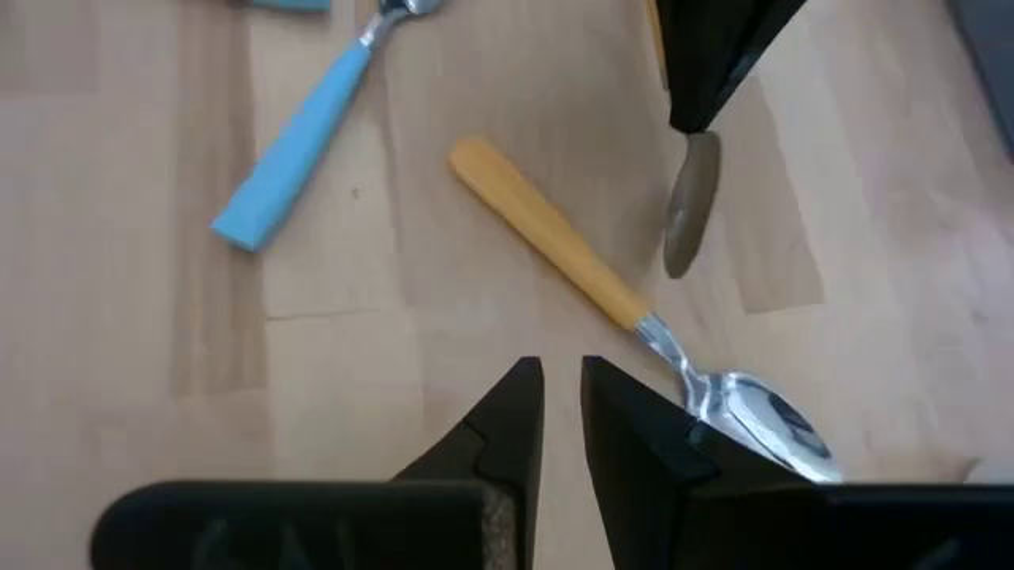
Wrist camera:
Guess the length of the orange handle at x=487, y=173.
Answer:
9.5 centimetres.
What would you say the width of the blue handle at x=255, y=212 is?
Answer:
1.4 centimetres.
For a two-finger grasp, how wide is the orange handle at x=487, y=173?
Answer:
1.5 centimetres.
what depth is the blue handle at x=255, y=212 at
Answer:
16.1 centimetres.
